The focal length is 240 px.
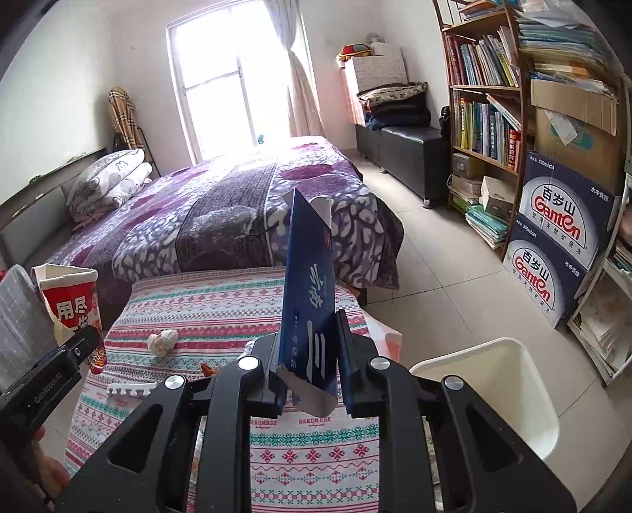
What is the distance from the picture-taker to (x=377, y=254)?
22.60 inches

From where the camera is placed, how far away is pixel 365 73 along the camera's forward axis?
4.935ft

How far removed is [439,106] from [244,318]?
69.02 inches

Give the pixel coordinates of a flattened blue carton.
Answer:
(310, 292)

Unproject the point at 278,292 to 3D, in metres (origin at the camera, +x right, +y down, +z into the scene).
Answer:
(-0.073, 0.067, 0.468)

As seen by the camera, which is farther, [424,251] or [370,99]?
[370,99]

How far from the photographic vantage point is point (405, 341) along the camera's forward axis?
619mm

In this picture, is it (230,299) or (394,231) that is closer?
(230,299)

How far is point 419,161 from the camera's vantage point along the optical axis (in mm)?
1086

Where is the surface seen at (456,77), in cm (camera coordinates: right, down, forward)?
(63.1, -81.1, 73.1)

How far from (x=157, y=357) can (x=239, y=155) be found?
149.2cm

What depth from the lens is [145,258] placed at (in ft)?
1.900

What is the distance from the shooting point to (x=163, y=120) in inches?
77.01

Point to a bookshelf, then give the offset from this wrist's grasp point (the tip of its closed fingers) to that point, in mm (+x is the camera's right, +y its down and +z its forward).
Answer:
(482, 99), offset (709, -715, 558)

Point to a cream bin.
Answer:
[510, 387]

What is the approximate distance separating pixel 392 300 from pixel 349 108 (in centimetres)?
206.6

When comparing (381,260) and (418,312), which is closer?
(381,260)

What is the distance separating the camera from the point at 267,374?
0.074m

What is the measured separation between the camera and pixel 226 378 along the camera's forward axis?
0.067 meters

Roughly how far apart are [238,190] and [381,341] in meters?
0.629
